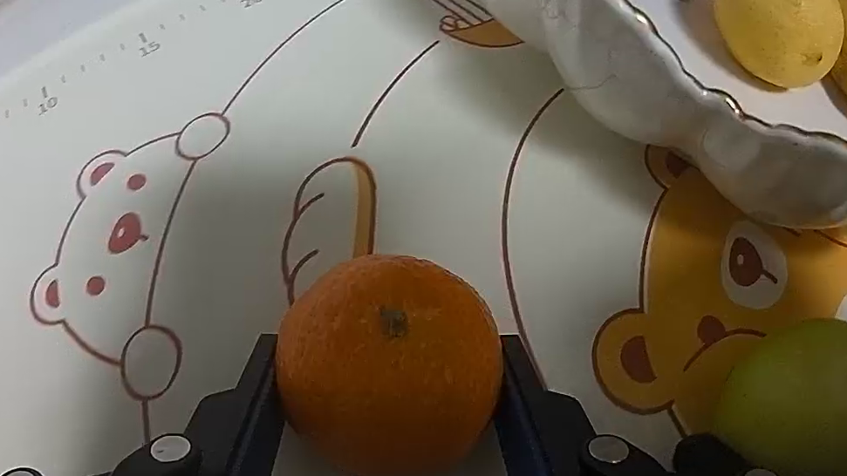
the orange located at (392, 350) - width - 4.3 centimeters.
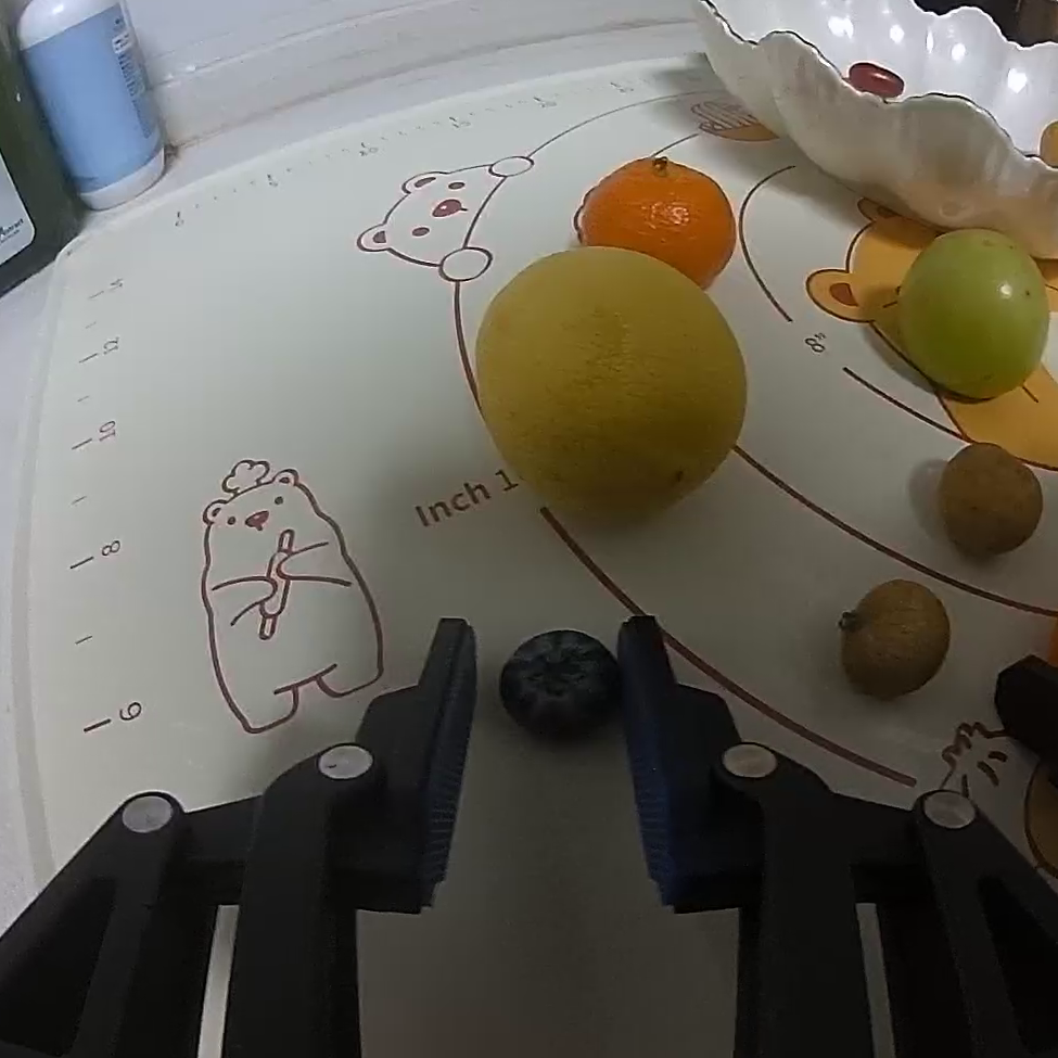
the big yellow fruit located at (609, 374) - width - 5.0 centimeters.
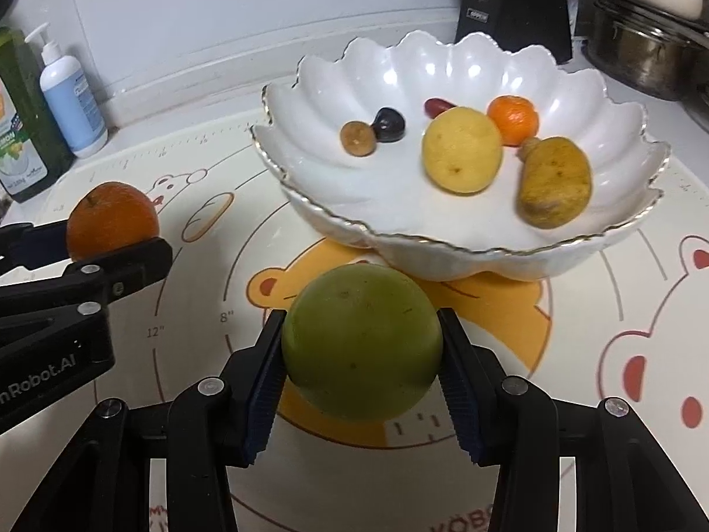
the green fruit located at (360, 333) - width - 4.4 centimeters.
